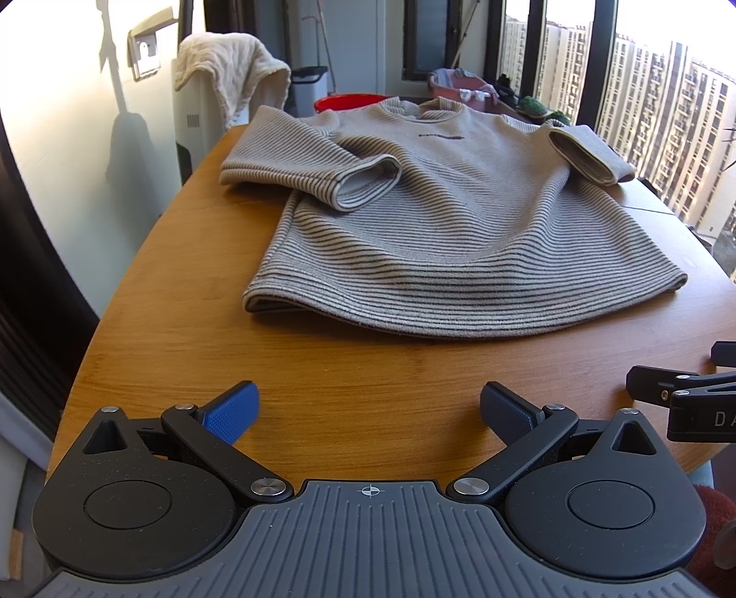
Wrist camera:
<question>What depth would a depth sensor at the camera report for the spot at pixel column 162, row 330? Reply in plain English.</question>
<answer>It's roughly 0.180 m from the lens.</answer>
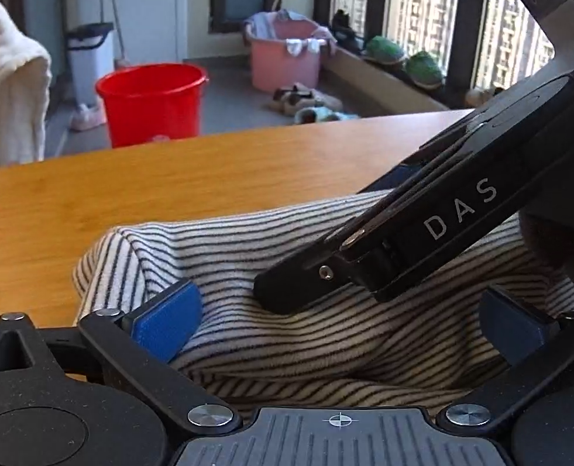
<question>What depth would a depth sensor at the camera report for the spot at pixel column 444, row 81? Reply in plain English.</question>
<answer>It's roughly 1.443 m from the lens.</answer>
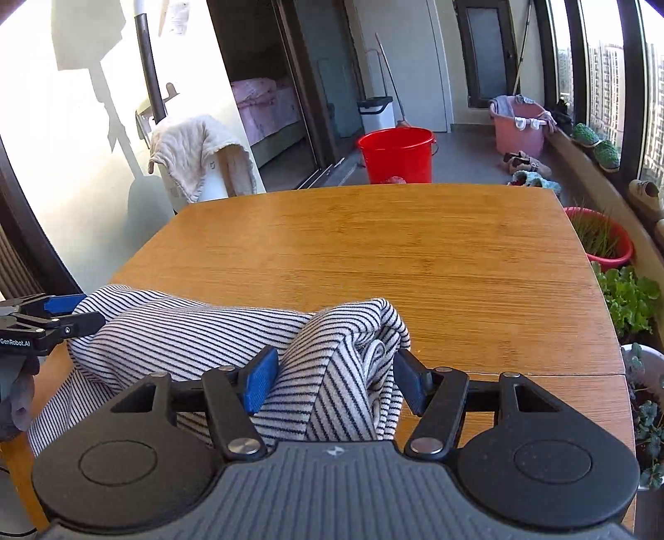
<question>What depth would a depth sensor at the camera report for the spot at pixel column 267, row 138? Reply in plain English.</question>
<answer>It's roughly 2.040 m from the lens.</answer>
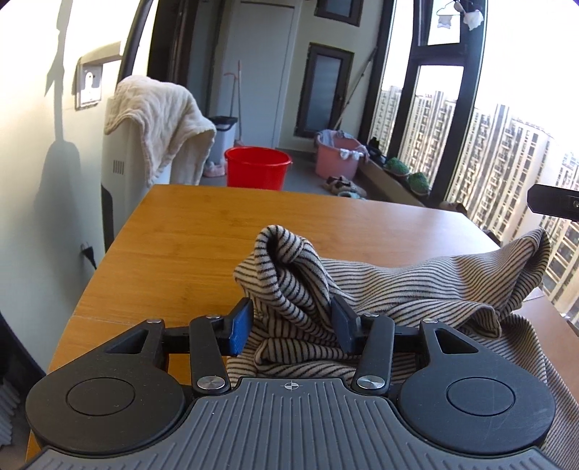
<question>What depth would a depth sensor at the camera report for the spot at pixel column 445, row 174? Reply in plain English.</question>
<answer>It's roughly 1.325 m from the lens.</answer>
